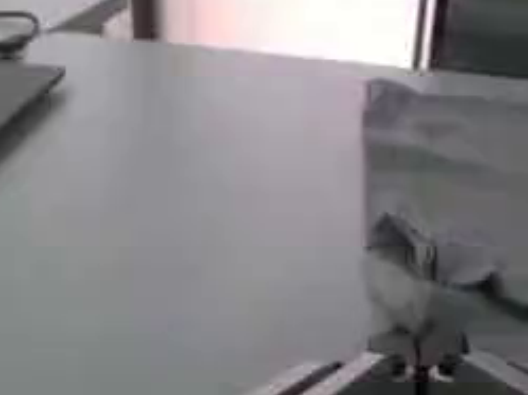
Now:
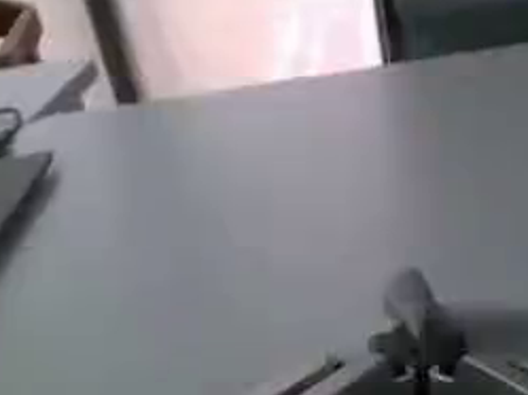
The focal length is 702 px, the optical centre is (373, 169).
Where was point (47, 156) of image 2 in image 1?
[58, 71]
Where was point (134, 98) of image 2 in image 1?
[153, 38]
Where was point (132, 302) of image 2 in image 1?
[118, 253]
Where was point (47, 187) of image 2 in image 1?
[52, 103]
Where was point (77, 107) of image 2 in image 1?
[97, 31]
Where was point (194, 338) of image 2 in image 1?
[181, 313]
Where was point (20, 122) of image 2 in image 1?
[36, 30]
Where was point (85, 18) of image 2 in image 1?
out of view
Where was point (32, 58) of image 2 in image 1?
out of view
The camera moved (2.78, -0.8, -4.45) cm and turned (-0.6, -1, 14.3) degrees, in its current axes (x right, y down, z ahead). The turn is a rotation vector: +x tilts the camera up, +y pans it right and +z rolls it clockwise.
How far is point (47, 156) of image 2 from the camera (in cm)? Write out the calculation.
Match in image 1: (58, 71)
Lens distortion: small
With the camera's turn undone = (58, 71) rotated by (0.6, 1, -14.3) degrees = (57, 143)
Parallax in y = 143 - 156 = -13 px
Pixels from centre = 143 - 169 = -26 px
Depth = (focal length * move down - pixels from centre * move ahead) / parallax = (702 * (-0.8) - (-26) * (-4.45)) / (-13) = (-561.6 - 115.7) / (-13) = -677.3 / (-13) = 52.1 cm
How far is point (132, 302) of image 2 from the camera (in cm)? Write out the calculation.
Match in image 1: (118, 253)
Lens distortion: small
With the camera's turn undone = (118, 253) rotated by (0.6, 1, -14.3) degrees = (160, 304)
Parallax in x = 160 - 132 = 28 px
Pixels from centre = 160 - 373 = -213 px
Depth = (focal length * move right - pixels from centre * move ahead) / parallax = (702 * 2.78 - (-213) * (-4.45)) / 28 = (1951.56 - 947.85) / 28 = 1003.71 / 28 = 35.8 cm
